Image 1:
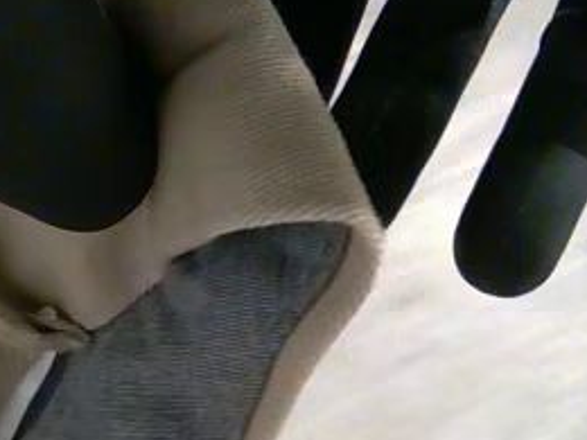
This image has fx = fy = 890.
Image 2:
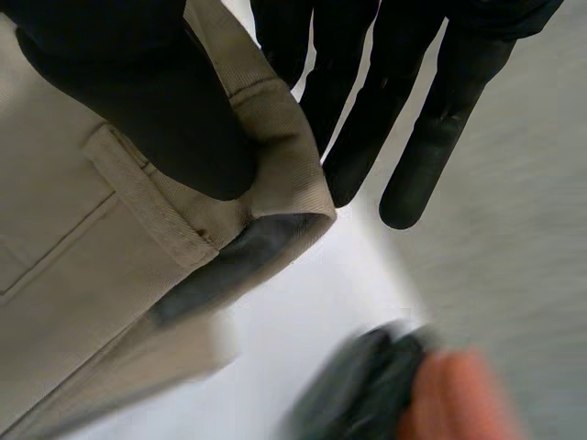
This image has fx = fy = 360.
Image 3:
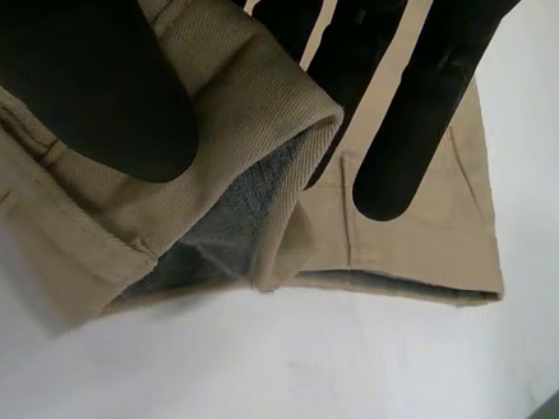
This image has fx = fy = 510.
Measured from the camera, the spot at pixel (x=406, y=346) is twenty-nine centimetres away.
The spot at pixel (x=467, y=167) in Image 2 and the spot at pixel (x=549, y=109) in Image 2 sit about thirteen centimetres from each other.
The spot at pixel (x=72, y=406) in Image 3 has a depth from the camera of sixteen centimetres.
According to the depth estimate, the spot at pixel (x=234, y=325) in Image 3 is twenty-two centimetres from the camera.
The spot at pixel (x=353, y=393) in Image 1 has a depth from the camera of sixty-four centimetres.
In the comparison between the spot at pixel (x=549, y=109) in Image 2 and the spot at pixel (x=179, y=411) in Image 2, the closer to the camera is the spot at pixel (x=179, y=411) in Image 2.
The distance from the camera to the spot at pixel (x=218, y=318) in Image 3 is twenty-one centimetres.
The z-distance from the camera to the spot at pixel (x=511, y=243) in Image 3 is forty centimetres.
